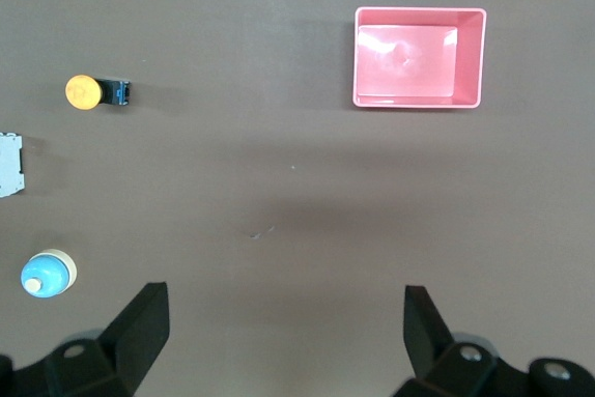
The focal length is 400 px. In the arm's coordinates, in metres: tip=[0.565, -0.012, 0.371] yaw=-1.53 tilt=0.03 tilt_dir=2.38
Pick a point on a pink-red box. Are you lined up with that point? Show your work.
Pink-red box: at (420, 10)
Where the gripper would land: (311, 156)
Error right in the picture ≈ 0.125 m
Error up in the picture ≈ 0.174 m
Picture right, in the arm's axes = (cos(yaw), sin(yaw)) = (cos(-1.53), sin(-1.53)) = (0.041, -0.999)
Picture up, in the arm's axes = (-sin(yaw), cos(yaw)) = (0.999, 0.041)
Move = error right × picture right + error up × picture up = 0.125 × (0.041, -0.999) + 0.174 × (0.999, 0.041) = (0.179, -0.118) m
Goal = tip + move = (0.565, -0.012) + (0.179, -0.118) = (0.744, -0.130) m
Length of the move = √(0.179² + (-0.118)²) = 0.214 m
Lined up (within 0.02 m)? 0.214 ≥ 0.02, so no
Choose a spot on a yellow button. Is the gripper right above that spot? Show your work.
Yellow button: at (85, 91)
Where the gripper would land: (311, 156)
Error right in the picture ≈ -0.251 m
Error up in the picture ≈ 0.088 m
Picture right, in the arm's axes = (cos(yaw), sin(yaw)) = (cos(-1.53), sin(-1.53)) = (0.041, -0.999)
Picture up, in the arm's axes = (-sin(yaw), cos(yaw)) = (0.999, 0.041)
Move = error right × picture right + error up × picture up = -0.251 × (0.041, -0.999) + 0.088 × (0.999, 0.041) = (0.078, 0.254) m
Goal = tip + move = (0.565, -0.012) + (0.078, 0.254) = (0.643, 0.242) m
Length of the move = √(0.078² + 0.254²) = 0.266 m
Lined up (within 0.02 m)? 0.266 ≥ 0.02, so no
